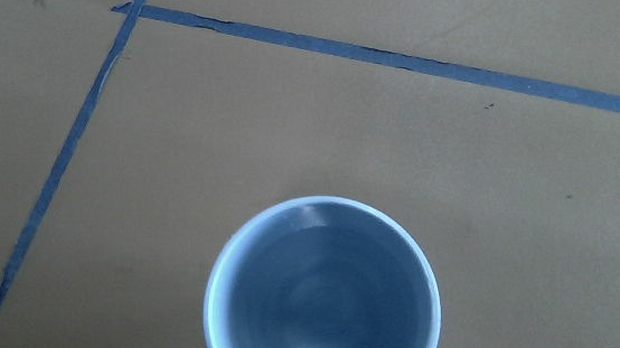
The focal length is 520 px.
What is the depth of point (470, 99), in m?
0.30
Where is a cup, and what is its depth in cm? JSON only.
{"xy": [321, 302], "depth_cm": 25.9}
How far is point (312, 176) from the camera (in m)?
0.30
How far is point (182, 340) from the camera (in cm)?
28.1
